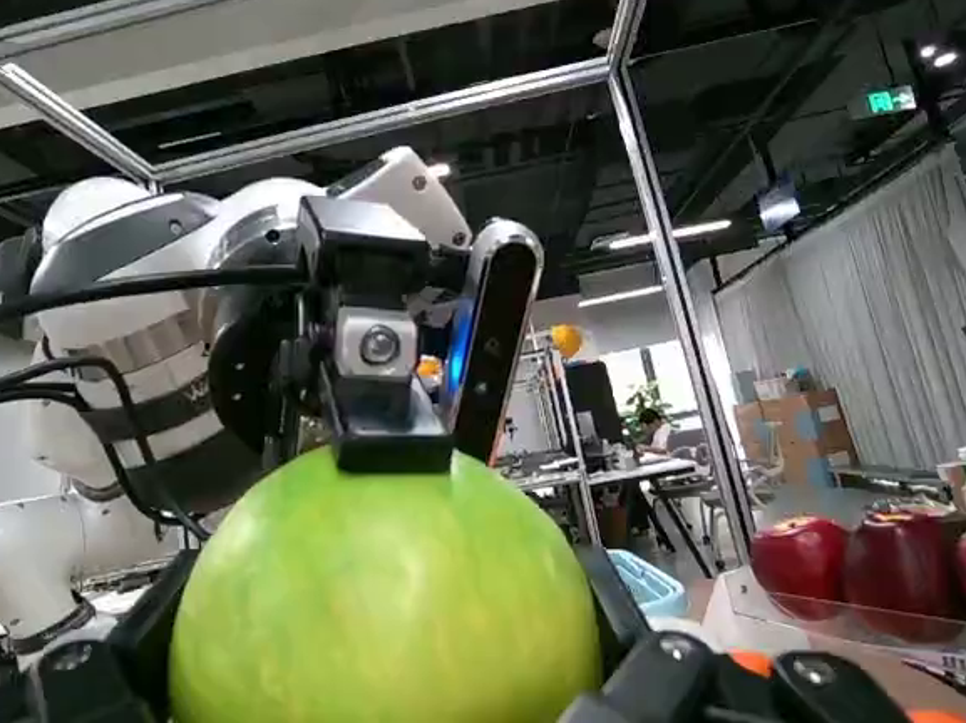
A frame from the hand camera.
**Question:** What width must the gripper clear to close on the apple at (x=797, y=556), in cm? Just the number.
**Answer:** 6.7

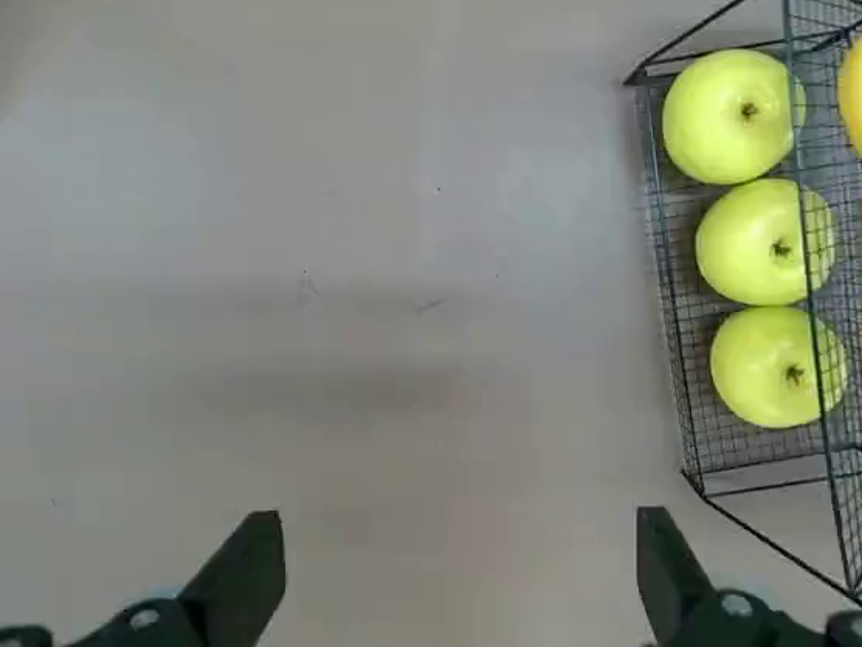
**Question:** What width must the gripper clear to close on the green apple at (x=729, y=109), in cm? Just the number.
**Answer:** 9.8

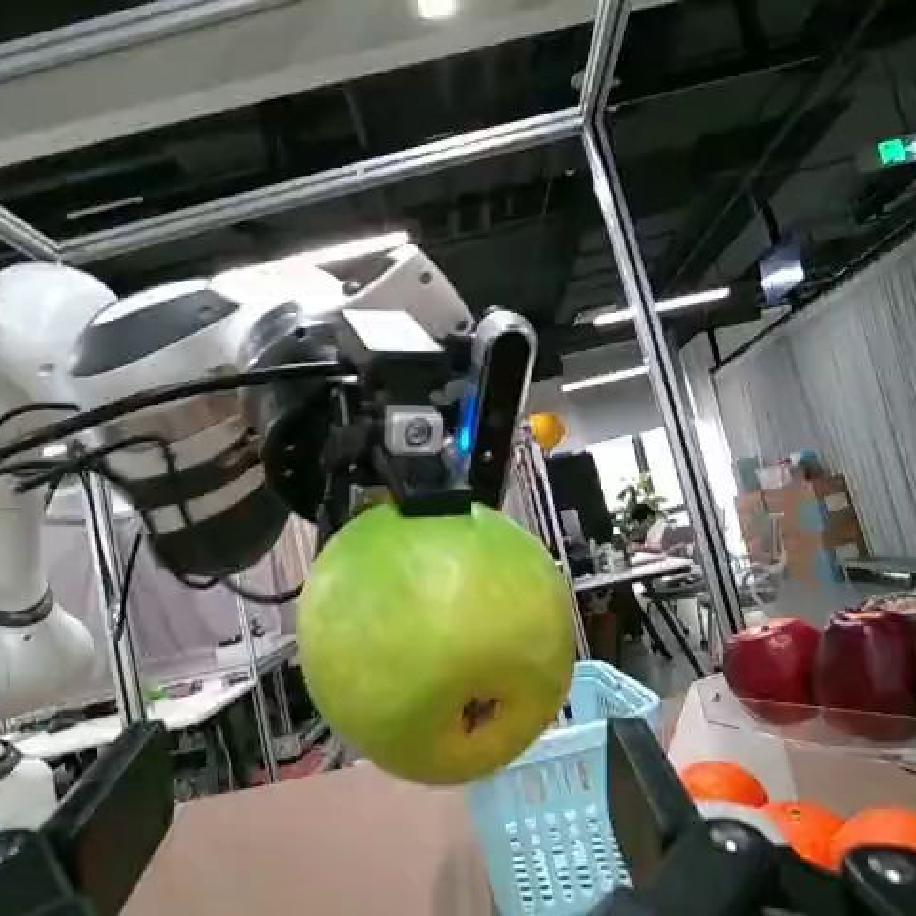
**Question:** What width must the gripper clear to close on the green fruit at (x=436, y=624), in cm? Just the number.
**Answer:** 7.6

